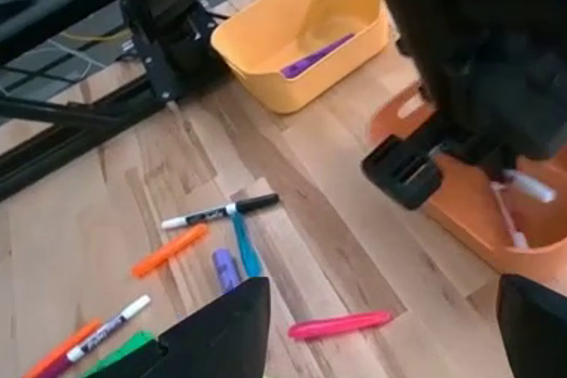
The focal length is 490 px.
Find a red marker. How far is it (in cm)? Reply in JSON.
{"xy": [323, 328], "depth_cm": 40.6}
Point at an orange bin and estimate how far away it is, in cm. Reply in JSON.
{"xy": [323, 8], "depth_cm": 66.3}
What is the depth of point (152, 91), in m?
0.673
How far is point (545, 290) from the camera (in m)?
0.095
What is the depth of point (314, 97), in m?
0.588
